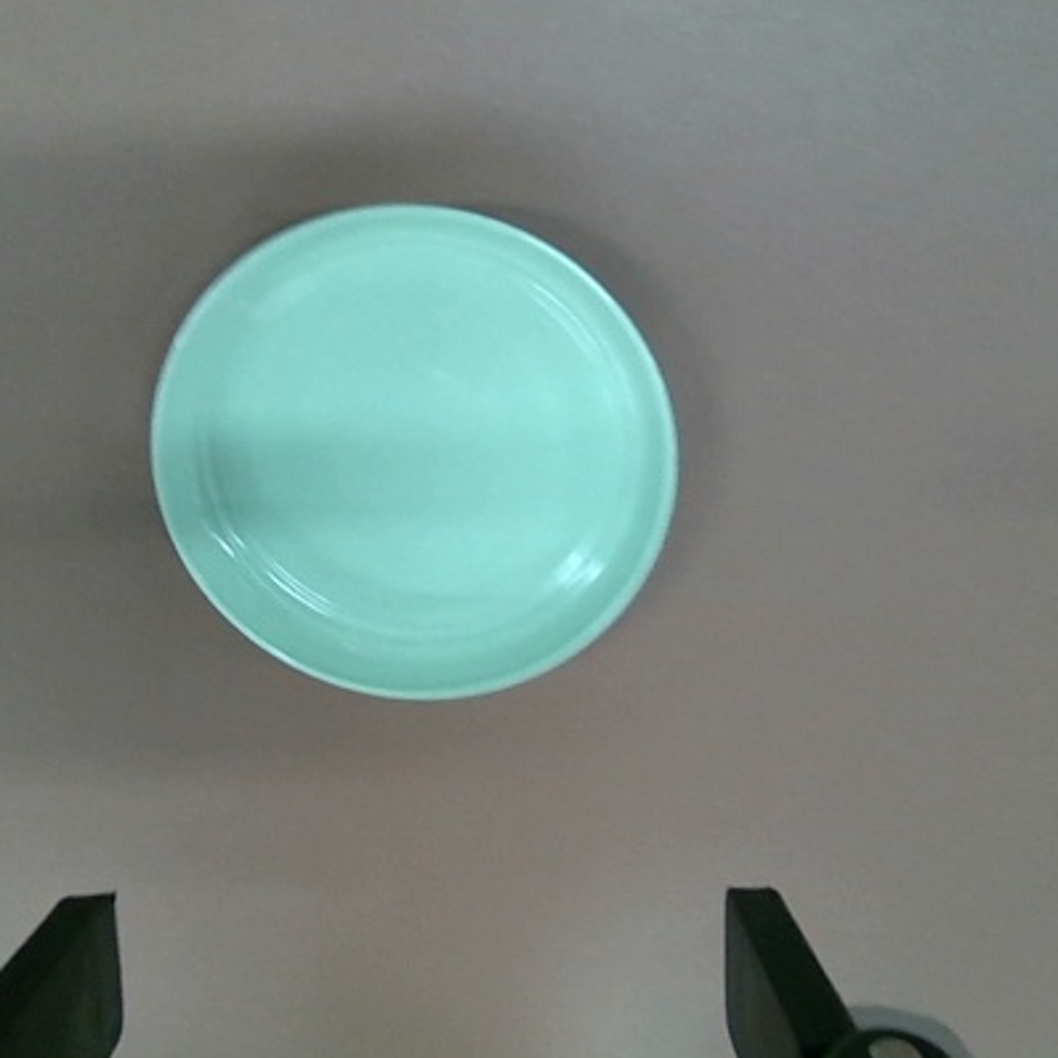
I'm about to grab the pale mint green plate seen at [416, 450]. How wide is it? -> Approx. 19.7 cm.
